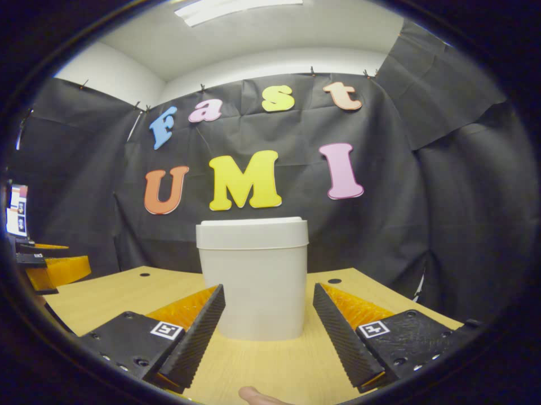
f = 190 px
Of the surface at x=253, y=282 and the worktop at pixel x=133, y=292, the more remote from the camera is the worktop at pixel x=133, y=292.
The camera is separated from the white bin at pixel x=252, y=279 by 0.28 meters.
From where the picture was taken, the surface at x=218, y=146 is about 0.90 meters away.
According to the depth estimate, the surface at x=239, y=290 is 0.28 meters from the camera.
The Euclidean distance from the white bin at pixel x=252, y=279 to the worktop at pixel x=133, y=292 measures 0.59 meters.
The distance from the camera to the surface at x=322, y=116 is 0.84 meters.
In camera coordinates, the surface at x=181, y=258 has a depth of 0.81 meters.
